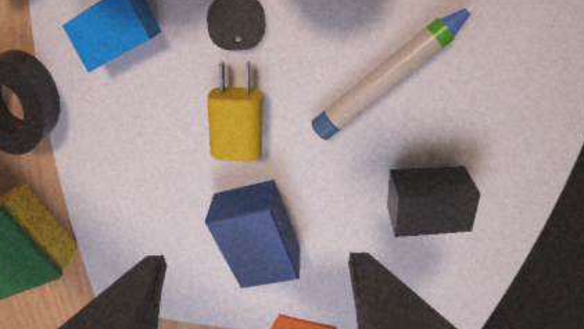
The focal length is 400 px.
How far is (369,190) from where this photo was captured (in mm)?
232

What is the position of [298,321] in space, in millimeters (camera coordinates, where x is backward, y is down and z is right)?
(-295, 122, 6)

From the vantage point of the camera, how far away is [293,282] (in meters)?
0.28

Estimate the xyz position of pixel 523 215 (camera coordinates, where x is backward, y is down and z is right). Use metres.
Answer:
(-0.239, 0.033, 0.158)

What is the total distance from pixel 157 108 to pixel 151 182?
0.165ft

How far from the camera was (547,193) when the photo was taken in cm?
22.9

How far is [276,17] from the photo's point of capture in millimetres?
182

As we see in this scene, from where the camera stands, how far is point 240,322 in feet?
0.99

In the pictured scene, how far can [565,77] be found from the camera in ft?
0.62

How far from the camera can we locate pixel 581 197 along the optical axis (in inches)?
19.95

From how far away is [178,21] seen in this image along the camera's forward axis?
183 mm
